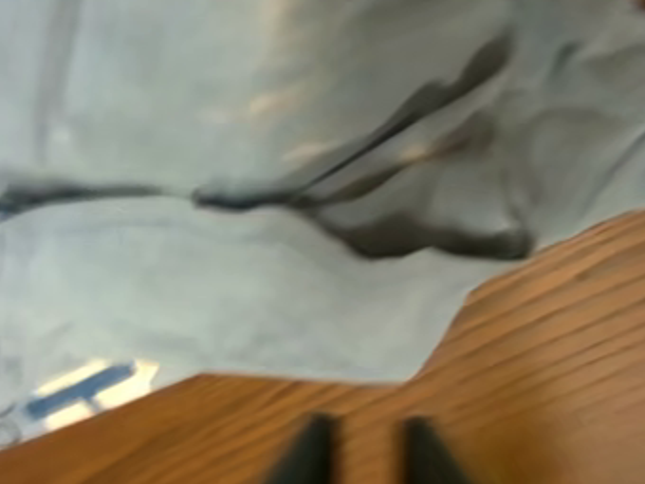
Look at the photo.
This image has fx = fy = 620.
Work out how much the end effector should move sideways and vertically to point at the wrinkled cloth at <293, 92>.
Left 0.019 meters, up 0.035 meters

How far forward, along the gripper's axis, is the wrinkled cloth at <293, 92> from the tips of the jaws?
0.085 meters

